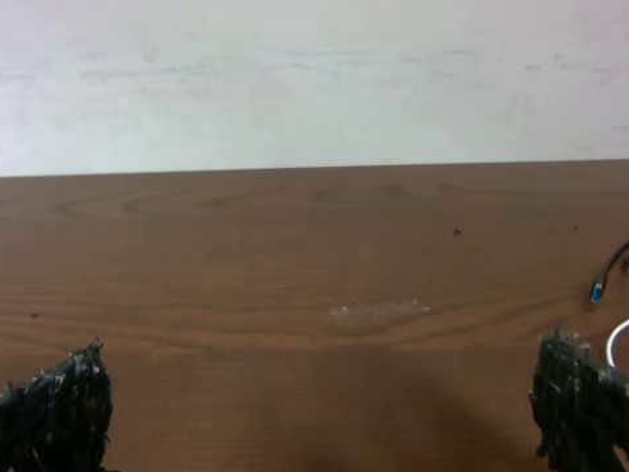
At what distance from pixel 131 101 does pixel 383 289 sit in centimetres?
42.2

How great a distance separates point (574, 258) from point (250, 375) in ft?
1.043

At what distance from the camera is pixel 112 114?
0.573 m

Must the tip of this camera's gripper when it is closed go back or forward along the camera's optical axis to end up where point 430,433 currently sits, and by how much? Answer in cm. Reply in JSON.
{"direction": "forward", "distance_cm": 16.6}

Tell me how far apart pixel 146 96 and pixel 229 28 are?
0.475ft

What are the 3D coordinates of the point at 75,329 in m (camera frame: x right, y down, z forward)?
(-0.200, 0.078, 0.353)

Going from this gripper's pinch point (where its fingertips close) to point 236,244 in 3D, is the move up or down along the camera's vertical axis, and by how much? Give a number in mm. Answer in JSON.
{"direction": "up", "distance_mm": 25}

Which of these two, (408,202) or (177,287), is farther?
(408,202)

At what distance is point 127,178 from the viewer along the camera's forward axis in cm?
61.2

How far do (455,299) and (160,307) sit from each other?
0.255 m

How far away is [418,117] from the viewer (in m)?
0.577

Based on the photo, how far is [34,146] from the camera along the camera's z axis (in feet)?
1.956

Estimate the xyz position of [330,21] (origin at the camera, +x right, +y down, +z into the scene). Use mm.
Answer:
(20, -261, 515)

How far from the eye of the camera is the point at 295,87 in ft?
1.823

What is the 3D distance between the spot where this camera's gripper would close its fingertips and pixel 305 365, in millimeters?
224

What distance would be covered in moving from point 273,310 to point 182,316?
7.7 centimetres

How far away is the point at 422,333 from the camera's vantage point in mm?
332

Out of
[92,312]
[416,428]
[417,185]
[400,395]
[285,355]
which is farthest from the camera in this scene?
[417,185]

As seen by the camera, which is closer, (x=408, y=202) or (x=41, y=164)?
(x=408, y=202)

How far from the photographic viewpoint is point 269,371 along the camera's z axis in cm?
30.7

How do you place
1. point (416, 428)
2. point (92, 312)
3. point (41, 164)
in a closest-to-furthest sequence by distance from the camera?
point (416, 428) < point (92, 312) < point (41, 164)

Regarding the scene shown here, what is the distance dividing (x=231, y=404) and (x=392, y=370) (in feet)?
0.373

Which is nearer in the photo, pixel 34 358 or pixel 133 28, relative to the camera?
pixel 34 358

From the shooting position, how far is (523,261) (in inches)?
15.83

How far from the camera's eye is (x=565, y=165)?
0.578 metres

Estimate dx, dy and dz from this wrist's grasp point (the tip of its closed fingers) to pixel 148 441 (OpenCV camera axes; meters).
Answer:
(-0.103, 0.094, 0.169)

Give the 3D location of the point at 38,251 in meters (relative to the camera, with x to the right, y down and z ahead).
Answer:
(-0.301, 0.017, 0.461)
